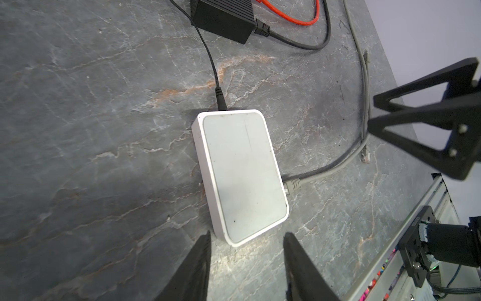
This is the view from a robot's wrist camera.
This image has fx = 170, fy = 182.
Prompt: With 14 cm more along my pointing direction, would I still be short of the white switch at column 242, row 172? Write 1 for yes and 0 for no.
Response: 0

Prompt: How far is the black lead at column 217, row 80 from my fingertips, in centimeters?
Response: That's about 15 cm.

